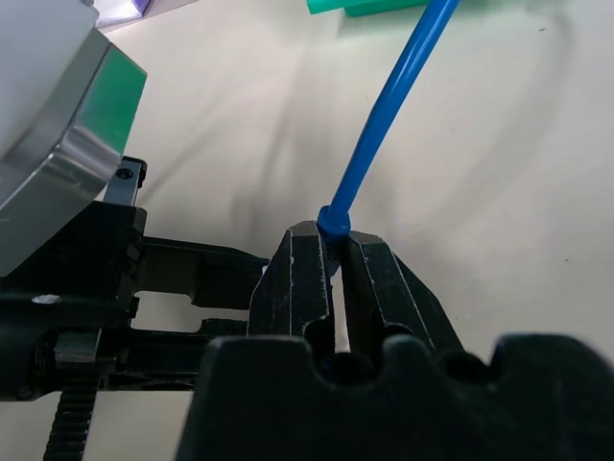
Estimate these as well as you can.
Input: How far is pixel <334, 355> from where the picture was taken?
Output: Approximately 2.6 in.
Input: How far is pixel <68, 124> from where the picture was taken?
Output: Approximately 2.5 in.
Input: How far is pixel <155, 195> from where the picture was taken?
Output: Approximately 8.3 in.
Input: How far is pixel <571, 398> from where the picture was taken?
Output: Approximately 1.9 in.
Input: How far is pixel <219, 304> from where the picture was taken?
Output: Approximately 5.5 in.
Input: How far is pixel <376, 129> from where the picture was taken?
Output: Approximately 3.5 in.
